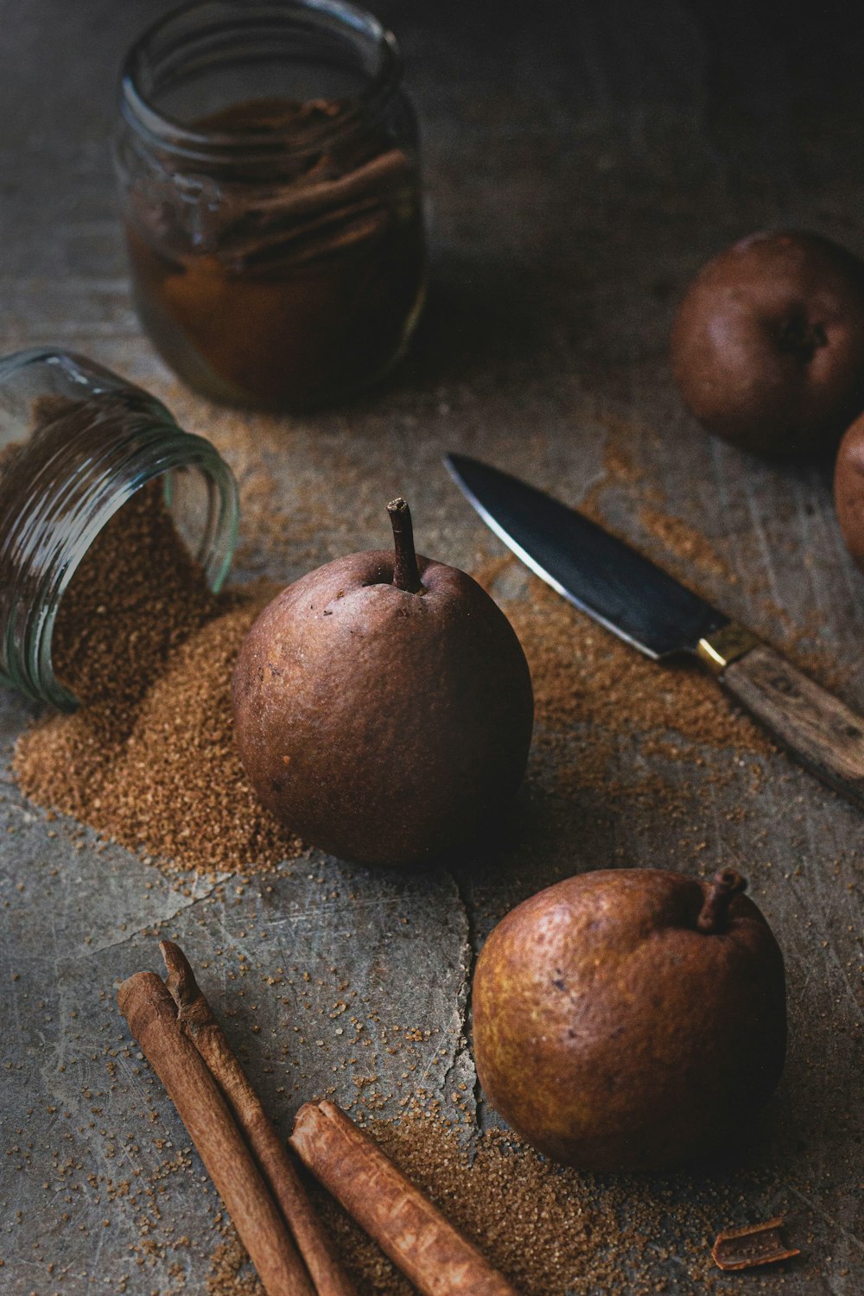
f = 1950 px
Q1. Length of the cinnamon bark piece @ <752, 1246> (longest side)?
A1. around 17 mm

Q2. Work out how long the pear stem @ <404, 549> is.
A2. around 21 mm

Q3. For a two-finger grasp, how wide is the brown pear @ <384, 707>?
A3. around 65 mm

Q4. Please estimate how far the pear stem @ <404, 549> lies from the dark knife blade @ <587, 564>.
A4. around 101 mm

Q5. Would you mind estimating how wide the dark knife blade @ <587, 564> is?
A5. around 20 mm

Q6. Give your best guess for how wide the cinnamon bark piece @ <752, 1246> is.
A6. around 9 mm

